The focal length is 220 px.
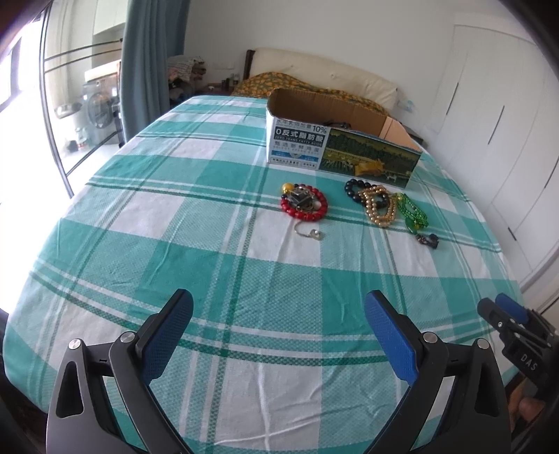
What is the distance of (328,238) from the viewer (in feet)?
0.809

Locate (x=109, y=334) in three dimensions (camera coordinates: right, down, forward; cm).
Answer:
(-14.4, 8.8, 12.7)

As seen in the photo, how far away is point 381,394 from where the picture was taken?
0.421 ft

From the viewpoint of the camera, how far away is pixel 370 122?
0.452m

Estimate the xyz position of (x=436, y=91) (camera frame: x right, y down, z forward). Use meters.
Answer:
(2.099, -1.840, 1.790)

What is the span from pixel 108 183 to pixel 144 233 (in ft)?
0.480

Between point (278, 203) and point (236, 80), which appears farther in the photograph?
point (236, 80)

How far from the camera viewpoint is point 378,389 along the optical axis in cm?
13.3

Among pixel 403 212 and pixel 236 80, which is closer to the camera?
pixel 403 212

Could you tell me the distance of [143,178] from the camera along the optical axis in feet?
0.886

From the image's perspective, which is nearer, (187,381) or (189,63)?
(187,381)

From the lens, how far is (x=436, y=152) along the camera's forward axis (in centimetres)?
200.7

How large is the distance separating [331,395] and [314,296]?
9.3 cm

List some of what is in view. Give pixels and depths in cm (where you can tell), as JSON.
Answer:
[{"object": "small dark charm", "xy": [428, 240], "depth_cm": 27.1}, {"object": "green bead necklace", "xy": [414, 213]}, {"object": "teal checked bedsheet", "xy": [217, 251], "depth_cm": 20.9}, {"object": "hook earring", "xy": [311, 233], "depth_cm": 24.7}, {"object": "dark bead bracelet", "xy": [353, 189]}, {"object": "gold bead necklace", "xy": [379, 208]}]

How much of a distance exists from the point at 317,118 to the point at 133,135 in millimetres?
1649

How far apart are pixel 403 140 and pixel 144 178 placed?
500mm

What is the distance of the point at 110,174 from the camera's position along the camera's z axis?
0.880ft

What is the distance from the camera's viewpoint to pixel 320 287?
0.199m
